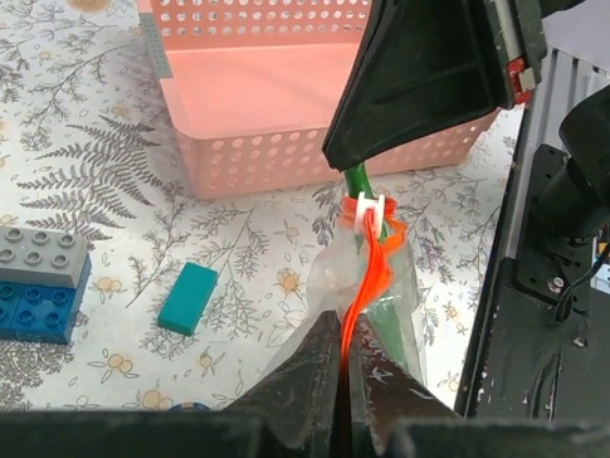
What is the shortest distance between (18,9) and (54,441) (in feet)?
2.060

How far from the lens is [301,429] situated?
7.2cm

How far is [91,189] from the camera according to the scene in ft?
1.465

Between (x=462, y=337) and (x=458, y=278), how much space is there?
0.057 m

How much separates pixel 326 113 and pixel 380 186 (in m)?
0.100

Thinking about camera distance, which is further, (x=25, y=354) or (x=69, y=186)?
(x=69, y=186)

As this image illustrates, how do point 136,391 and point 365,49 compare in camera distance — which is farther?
point 136,391

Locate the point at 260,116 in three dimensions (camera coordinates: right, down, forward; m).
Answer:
(-0.040, -0.107, 0.528)

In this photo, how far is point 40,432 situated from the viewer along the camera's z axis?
0.034 m

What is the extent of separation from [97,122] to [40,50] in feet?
0.346

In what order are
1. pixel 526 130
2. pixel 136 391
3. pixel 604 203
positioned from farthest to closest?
pixel 526 130, pixel 604 203, pixel 136 391

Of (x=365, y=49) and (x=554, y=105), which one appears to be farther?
(x=554, y=105)

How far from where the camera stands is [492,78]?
23.6cm

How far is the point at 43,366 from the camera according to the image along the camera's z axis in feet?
1.175

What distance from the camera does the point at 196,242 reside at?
43.4 centimetres

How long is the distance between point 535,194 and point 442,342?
0.645ft

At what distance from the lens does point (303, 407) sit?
0.267ft

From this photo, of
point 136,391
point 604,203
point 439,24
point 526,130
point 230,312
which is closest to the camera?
point 439,24

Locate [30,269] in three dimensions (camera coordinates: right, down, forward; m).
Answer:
(-0.172, 0.026, 0.355)

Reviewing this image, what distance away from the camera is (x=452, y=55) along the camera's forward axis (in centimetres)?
23.8

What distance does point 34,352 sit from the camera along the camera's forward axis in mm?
363

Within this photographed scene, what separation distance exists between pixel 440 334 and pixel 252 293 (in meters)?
0.152

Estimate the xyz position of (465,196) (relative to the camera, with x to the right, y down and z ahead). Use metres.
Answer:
(0.157, -0.031, 0.517)
